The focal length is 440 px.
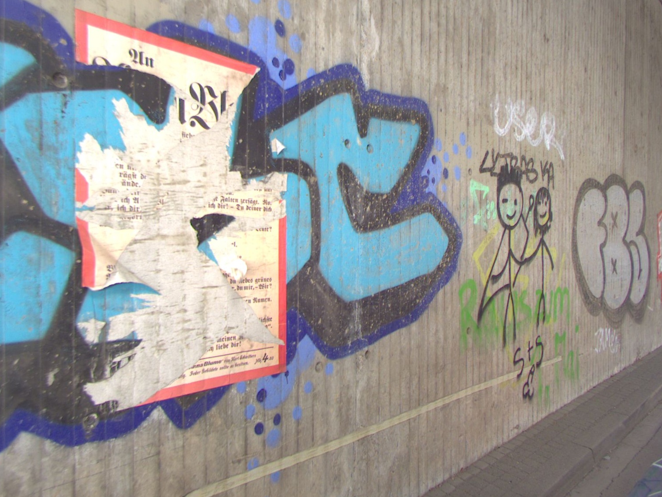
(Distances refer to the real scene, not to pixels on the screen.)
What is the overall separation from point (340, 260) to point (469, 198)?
1296mm

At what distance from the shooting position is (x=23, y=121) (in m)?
1.15

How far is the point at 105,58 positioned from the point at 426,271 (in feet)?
6.22

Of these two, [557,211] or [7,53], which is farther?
[557,211]

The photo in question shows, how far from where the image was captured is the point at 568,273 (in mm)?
4075

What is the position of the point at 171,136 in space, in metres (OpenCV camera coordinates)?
(-0.50, -0.34, 1.36)

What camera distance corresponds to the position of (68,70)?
1189 mm

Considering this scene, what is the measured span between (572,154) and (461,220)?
1.96 m

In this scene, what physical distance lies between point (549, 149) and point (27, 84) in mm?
3738

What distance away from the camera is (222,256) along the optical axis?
1690 mm

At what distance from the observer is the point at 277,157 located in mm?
1693

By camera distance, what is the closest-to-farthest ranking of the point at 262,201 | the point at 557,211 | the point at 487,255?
1. the point at 262,201
2. the point at 487,255
3. the point at 557,211

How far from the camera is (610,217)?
4866 mm

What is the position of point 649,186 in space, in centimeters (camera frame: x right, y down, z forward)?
(426, -80, 604)

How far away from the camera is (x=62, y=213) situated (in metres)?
1.20

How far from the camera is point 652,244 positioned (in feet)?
20.2

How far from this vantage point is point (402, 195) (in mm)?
2424

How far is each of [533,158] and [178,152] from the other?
3.01 meters

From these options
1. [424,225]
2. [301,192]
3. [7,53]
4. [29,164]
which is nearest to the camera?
[29,164]

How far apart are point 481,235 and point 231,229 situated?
2.01 m

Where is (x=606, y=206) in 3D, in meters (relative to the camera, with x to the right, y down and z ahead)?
(2.96, -0.43, 4.84)

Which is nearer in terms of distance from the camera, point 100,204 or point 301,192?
point 100,204
